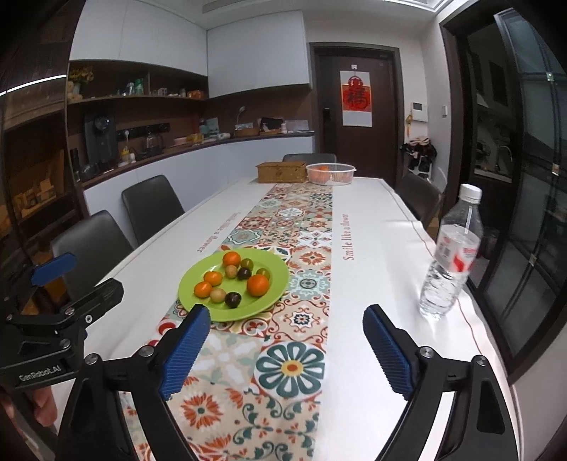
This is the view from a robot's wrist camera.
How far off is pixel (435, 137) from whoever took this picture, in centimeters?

Roughly 159.1 cm from the viewpoint.

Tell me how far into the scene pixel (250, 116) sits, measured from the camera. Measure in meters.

Around 2.059 m.

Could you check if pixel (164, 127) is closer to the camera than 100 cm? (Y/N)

N

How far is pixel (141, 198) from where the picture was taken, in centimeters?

100.2 cm or so.

